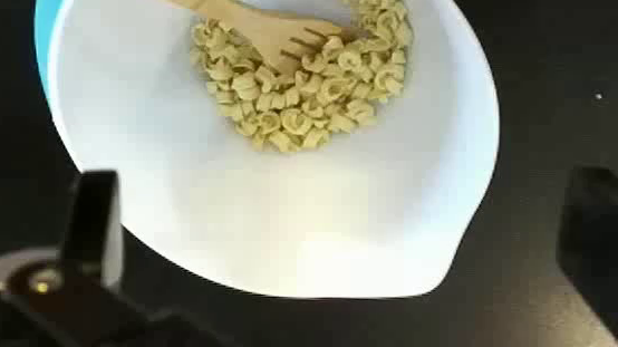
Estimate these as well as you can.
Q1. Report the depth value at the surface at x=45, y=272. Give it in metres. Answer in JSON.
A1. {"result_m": 0.113}

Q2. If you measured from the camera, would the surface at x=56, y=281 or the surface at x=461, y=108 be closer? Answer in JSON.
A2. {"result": "surface at x=56, y=281"}

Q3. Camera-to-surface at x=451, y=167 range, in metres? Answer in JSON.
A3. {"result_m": 0.552}

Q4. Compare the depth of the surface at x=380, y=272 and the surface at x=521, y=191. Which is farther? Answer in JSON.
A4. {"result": "surface at x=521, y=191"}

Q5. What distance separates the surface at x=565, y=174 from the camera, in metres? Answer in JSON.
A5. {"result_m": 0.678}

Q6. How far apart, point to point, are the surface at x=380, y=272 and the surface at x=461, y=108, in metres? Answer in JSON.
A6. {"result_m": 0.123}

